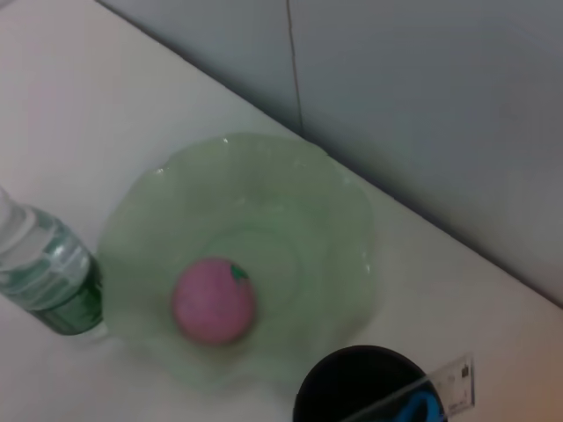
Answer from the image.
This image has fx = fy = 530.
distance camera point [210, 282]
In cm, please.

~38.9 cm

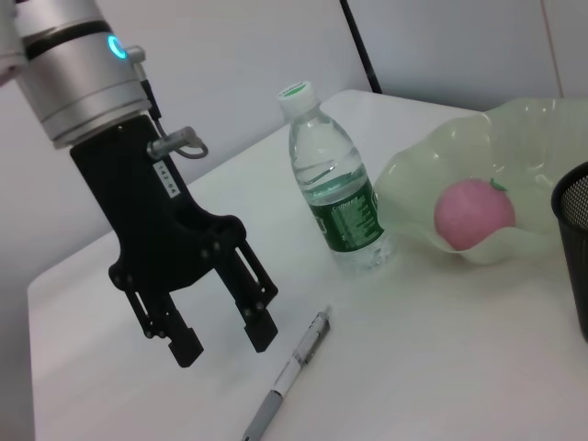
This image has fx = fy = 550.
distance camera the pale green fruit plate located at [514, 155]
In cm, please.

~53.9 cm

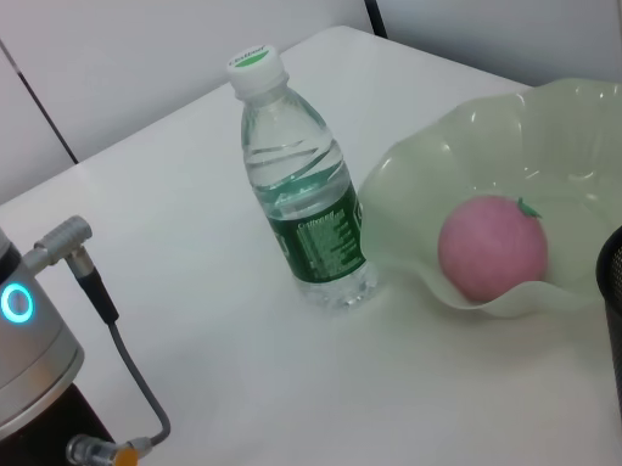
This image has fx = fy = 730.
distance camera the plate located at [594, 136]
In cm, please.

~49.8 cm

